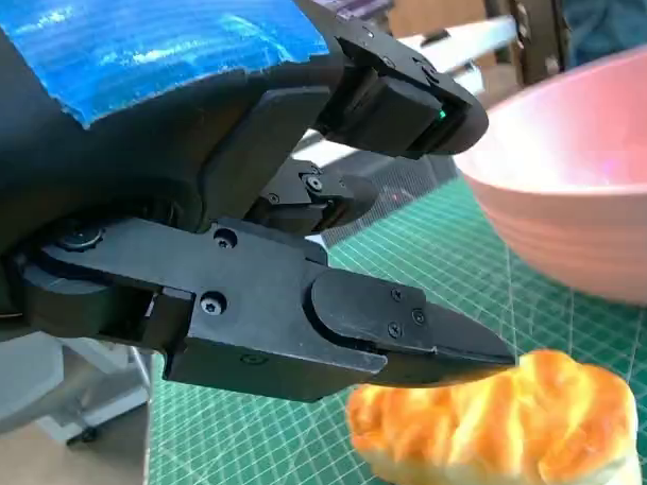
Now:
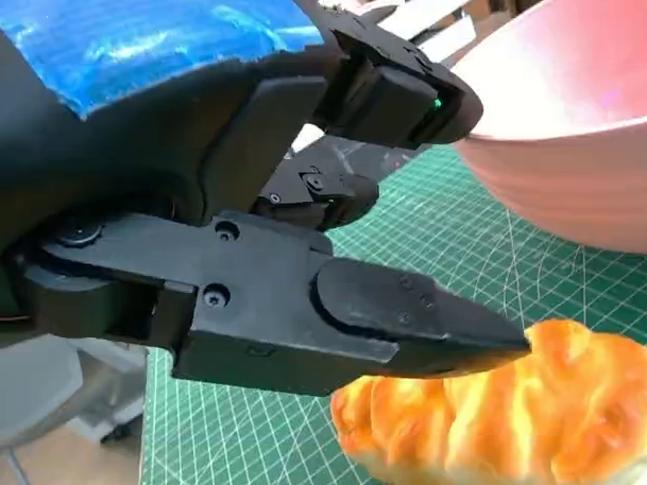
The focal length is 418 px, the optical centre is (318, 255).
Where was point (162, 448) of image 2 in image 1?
[169, 440]
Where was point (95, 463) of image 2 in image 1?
[59, 464]
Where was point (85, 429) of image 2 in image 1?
[53, 428]
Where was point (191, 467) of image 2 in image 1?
[199, 459]
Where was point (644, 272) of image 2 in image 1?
[621, 318]
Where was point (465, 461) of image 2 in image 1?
[466, 460]
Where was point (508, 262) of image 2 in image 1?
[505, 300]
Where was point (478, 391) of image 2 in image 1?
[481, 402]
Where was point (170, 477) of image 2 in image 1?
[178, 466]
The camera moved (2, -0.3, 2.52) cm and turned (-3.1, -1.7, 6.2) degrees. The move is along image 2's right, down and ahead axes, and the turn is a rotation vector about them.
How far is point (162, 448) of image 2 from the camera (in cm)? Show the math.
Same point in image 1: (169, 440)
Lens distortion: small
With the camera's turn undone = (169, 440) rotated by (3.1, 1.7, -6.2) degrees = (205, 426)
Shift in x = 205 − 162 = 43 px
Pixels from centre = 205 − 318 = -113 px
Depth = (focal length × move right − pixels from centre × move ahead) ÷ shift = (418 × 2 − (-113) × 2.52) ÷ 43 = (836 − (-284.76)) ÷ 43 = 1120.76 ÷ 43 = 26.1 cm
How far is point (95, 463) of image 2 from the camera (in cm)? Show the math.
Same point in image 1: (59, 464)
Lens distortion: small
With the camera's turn undone = (59, 464) rotated by (3.1, 1.7, -6.2) degrees = (104, 458)
Shift in x = 104 − 95 = 9 px, too small to triangulate
Estimated depth ≈ 141.5 cm
